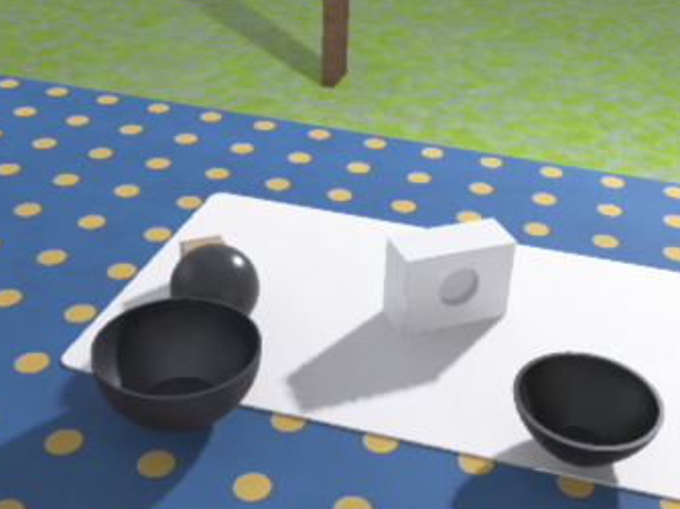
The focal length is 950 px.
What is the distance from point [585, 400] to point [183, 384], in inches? 9 inches
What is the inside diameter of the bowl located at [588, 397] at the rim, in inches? 3 inches
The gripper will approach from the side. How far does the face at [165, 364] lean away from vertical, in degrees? 46 degrees
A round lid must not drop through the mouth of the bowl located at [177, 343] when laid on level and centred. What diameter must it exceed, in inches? 4 inches
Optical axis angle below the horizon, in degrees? 31 degrees
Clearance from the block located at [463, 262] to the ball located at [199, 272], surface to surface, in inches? 3 inches
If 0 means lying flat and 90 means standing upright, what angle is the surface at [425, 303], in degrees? 90 degrees
